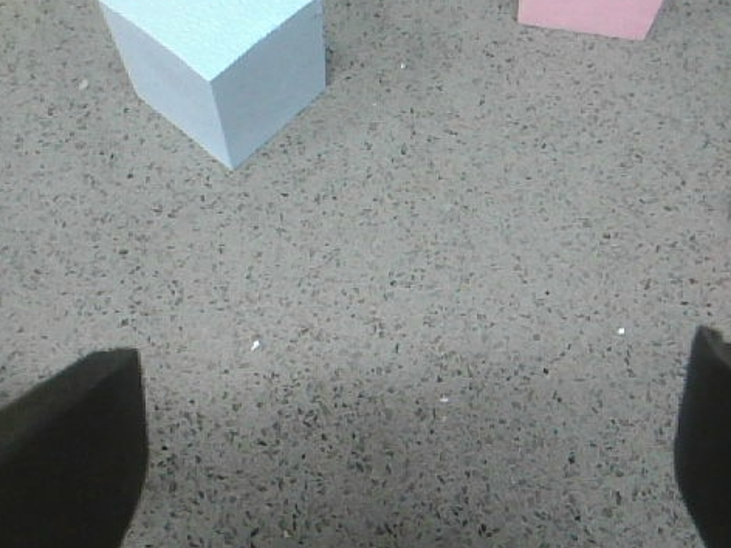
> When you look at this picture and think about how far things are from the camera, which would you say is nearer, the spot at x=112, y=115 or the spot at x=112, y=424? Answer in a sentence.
The spot at x=112, y=424 is closer.
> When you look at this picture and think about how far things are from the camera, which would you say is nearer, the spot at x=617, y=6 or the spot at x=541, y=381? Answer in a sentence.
The spot at x=541, y=381 is closer.
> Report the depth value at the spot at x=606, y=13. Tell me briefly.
14 inches or so.
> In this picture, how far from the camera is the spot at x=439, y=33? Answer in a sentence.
Its depth is about 14 inches.
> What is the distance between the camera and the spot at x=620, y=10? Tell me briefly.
Close to 13 inches.
